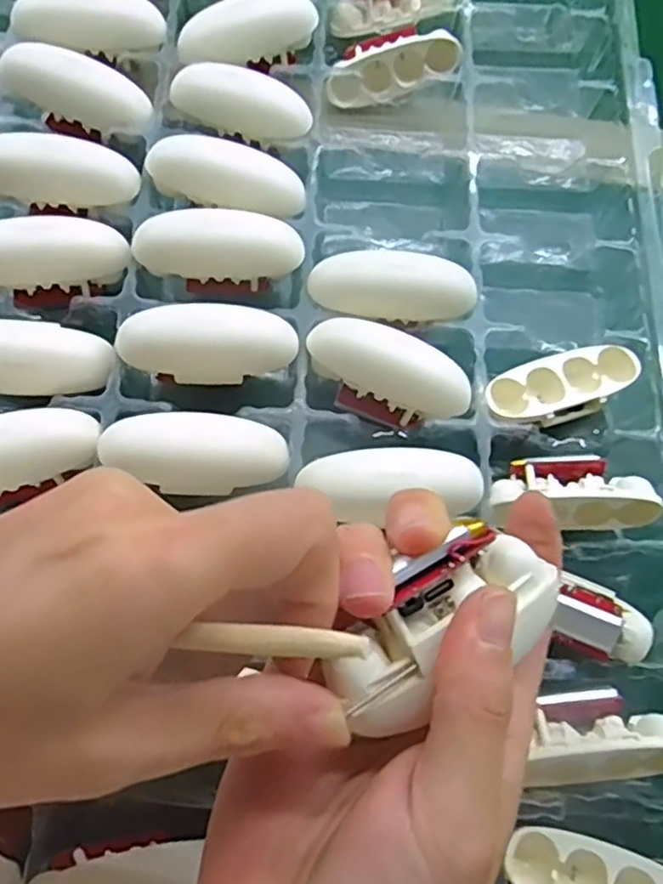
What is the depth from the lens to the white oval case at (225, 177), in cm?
28.5
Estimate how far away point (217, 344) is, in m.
0.24
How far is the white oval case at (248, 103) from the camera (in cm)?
30.1
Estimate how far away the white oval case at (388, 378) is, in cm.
26.5
